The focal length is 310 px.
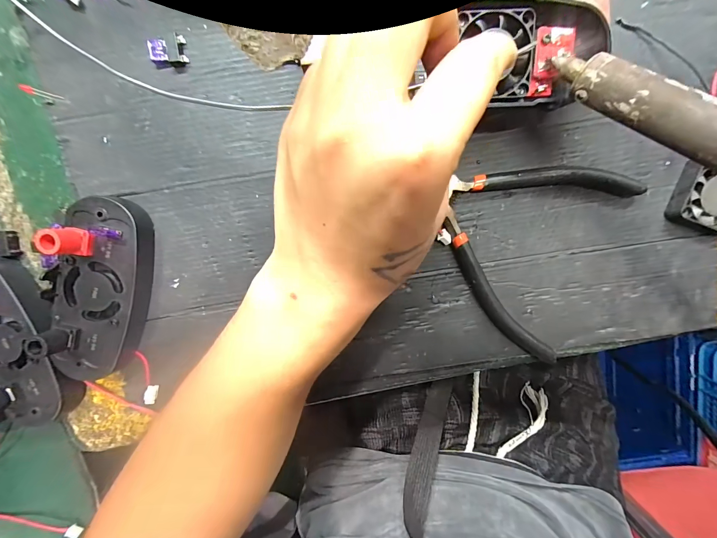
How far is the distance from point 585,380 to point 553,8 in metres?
0.42

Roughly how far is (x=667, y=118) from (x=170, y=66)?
255 millimetres

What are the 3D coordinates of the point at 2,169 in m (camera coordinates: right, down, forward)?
(-0.231, -0.065, 0.201)

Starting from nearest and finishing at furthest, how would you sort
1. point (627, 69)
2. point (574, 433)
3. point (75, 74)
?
point (627, 69), point (75, 74), point (574, 433)

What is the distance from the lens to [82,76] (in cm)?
18.3

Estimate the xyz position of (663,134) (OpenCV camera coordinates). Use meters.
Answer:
(0.126, -0.056, 0.128)

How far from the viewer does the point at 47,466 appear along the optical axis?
9.27 inches

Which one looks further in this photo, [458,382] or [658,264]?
[458,382]

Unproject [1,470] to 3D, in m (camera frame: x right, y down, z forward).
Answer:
(-0.267, 0.151, 0.232)

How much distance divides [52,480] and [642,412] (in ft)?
3.95

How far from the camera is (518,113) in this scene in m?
0.20

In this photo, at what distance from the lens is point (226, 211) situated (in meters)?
0.20

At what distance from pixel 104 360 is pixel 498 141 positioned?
0.29 m

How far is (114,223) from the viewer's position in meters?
0.19

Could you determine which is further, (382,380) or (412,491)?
(412,491)

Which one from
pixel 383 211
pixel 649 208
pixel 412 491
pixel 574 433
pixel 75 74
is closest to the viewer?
pixel 383 211

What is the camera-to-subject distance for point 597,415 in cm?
39.4

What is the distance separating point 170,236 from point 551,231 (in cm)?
25.2

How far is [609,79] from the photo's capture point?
0.446 ft

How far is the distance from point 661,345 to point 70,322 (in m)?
1.14

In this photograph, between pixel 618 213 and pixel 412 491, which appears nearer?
pixel 618 213

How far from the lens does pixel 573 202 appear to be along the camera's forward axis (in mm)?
204

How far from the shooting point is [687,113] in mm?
121
